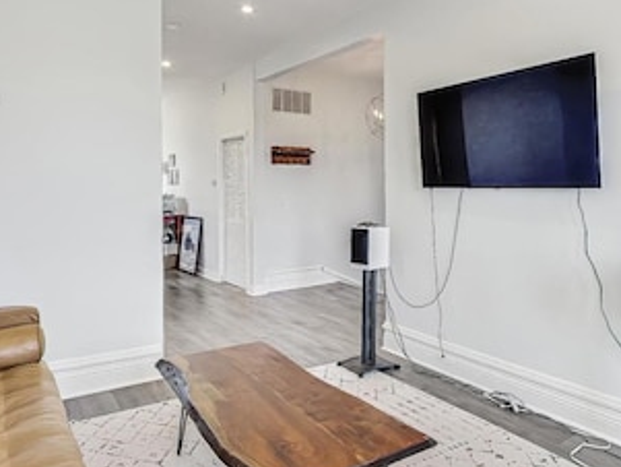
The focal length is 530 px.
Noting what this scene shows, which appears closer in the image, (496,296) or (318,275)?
(496,296)

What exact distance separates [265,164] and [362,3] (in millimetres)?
2482

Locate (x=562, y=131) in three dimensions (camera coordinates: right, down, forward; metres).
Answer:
(1.26, -0.52, 2.81)

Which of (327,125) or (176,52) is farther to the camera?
(327,125)

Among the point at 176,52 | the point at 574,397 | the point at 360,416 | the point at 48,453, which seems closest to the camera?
the point at 48,453

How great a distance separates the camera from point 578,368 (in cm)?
292

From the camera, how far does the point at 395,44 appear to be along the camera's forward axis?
13.1 ft

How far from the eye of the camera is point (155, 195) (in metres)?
3.54

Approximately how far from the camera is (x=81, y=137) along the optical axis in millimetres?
3226

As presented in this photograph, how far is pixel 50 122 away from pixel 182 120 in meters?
4.69

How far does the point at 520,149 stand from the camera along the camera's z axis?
3.02 m

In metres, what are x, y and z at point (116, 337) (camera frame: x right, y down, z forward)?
(-1.28, 0.68, 3.42)

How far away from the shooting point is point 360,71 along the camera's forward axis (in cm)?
681

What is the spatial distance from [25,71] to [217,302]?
11.1ft

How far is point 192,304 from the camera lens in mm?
5760

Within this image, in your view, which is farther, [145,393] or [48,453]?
[145,393]

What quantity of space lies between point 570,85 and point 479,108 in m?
0.56

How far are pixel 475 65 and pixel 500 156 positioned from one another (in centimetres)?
65

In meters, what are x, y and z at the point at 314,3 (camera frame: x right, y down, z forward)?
(0.01, -1.78, 4.17)

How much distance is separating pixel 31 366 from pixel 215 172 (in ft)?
15.9

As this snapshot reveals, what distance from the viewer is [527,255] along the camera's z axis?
3.17m

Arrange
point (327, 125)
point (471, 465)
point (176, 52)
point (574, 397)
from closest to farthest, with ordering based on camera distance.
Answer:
point (471, 465)
point (574, 397)
point (176, 52)
point (327, 125)

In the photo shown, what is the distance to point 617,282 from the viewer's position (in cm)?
275
